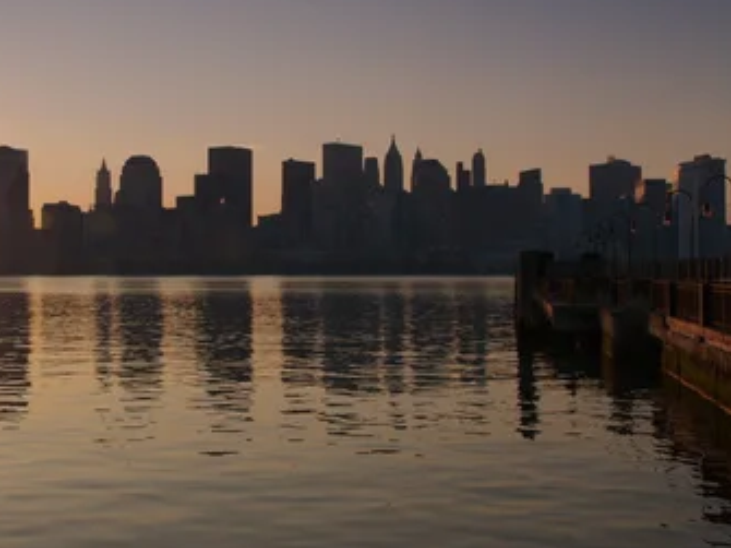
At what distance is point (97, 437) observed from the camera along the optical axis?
3348 cm

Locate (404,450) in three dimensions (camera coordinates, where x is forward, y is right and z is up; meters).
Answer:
(31.63, 0.91, -4.16)

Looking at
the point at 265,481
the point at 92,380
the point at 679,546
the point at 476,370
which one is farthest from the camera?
the point at 476,370

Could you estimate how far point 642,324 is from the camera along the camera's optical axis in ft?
206

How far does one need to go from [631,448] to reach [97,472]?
1342 cm

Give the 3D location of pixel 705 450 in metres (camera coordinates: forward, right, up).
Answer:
(33.38, 8.29, -4.31)

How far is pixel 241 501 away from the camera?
24.2m

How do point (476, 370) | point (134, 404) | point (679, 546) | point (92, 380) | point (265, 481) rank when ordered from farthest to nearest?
point (476, 370)
point (92, 380)
point (134, 404)
point (265, 481)
point (679, 546)

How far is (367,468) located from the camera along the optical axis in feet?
93.9

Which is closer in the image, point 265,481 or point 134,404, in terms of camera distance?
point 265,481

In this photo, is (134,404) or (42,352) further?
(42,352)

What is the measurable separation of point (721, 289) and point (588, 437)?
28.3 ft

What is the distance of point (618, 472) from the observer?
29016 mm

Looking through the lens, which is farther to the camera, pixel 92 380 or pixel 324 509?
pixel 92 380

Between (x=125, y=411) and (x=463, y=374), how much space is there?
20.4 metres

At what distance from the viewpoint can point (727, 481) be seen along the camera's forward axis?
28398 millimetres

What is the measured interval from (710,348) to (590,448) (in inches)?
416

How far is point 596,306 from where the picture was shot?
75.1 meters

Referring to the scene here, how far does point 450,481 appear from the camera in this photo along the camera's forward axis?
1066 inches

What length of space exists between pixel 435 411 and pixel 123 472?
1528 centimetres

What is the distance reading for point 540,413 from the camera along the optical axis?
4141 cm

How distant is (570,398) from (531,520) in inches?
967

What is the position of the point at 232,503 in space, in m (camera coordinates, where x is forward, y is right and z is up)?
(24.00, -2.40, -4.12)
